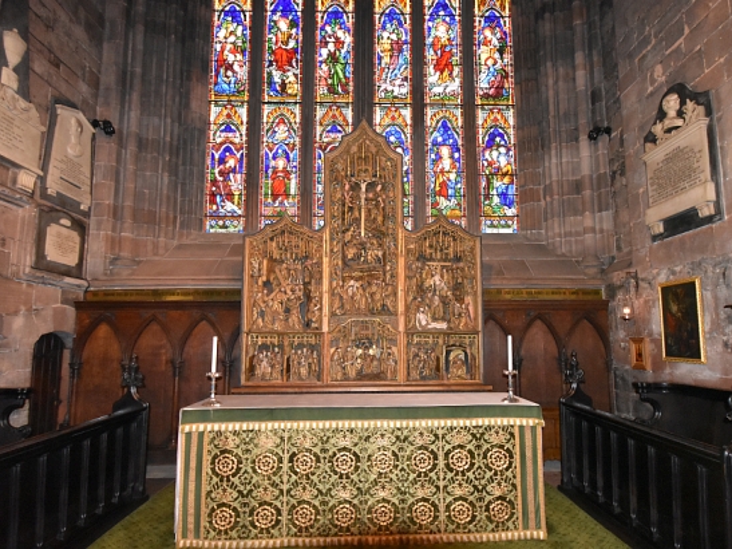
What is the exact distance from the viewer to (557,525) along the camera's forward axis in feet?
16.5

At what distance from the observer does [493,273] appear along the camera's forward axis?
892 centimetres

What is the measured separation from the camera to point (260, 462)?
4717 mm

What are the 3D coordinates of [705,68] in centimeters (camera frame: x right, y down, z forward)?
(421, -255, 644)

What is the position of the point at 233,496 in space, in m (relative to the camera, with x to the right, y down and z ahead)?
(-1.17, 1.95, 4.67)

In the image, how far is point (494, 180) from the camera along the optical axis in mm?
10003

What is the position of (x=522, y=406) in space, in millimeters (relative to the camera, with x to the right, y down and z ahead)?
(1441, 1212, 4813)

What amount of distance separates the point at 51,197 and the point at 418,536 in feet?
22.7

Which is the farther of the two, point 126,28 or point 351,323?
point 126,28

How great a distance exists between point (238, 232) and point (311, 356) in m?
3.59

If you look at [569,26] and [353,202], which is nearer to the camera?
[353,202]

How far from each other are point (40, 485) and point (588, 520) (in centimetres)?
498

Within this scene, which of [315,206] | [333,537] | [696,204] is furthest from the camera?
[315,206]

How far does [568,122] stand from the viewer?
9484mm

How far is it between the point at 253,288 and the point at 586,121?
21.5ft

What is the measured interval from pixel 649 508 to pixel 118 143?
929cm

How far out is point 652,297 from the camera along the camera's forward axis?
7540 mm

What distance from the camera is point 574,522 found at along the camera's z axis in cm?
510

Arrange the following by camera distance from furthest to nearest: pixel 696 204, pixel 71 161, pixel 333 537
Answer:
pixel 71 161
pixel 696 204
pixel 333 537

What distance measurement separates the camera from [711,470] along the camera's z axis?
3753mm

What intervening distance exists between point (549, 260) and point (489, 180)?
196 centimetres

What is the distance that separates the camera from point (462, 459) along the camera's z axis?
4.77m

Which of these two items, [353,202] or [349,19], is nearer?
[353,202]
